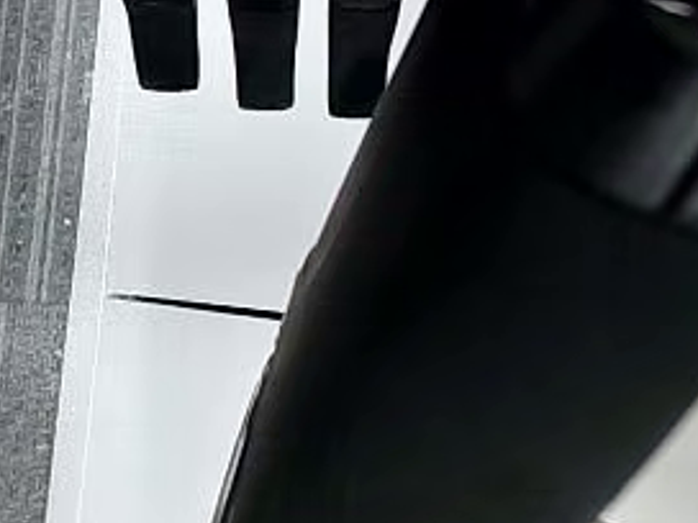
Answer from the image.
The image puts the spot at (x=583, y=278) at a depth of 2 in.
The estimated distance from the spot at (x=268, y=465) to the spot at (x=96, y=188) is 21 in.
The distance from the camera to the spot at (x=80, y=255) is 23 in.
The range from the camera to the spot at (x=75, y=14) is 24 in.
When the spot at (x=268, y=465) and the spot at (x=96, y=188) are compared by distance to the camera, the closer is the spot at (x=268, y=465).
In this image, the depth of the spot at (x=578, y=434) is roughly 2 in.
